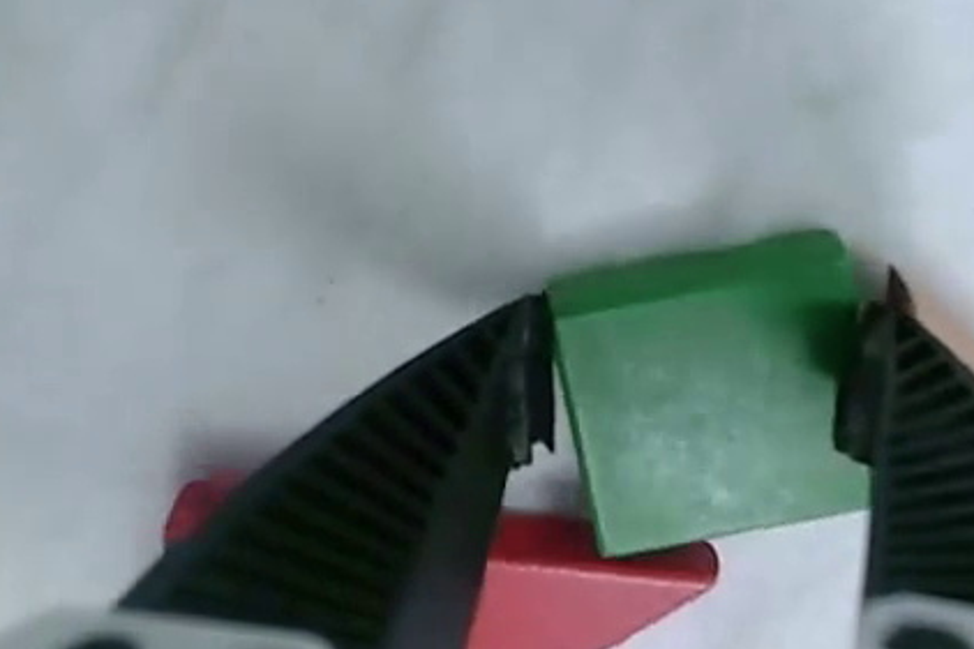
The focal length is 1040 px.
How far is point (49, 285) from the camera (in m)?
0.12
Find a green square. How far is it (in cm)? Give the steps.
Pixel: (709, 416)
Edge pixels: (698, 252), (750, 528)
Size in pixels = sqrt((750 - 698)^2 + (528 - 252)^2) = 281 px
True size: about 3.3 cm
Distance from the camera = focal length * true size / size in pixels = 1040 * 3.3 / 281 = 12.2 cm
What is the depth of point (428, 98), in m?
0.11
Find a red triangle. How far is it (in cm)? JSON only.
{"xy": [559, 585], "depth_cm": 12.3}
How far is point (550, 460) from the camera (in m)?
0.13
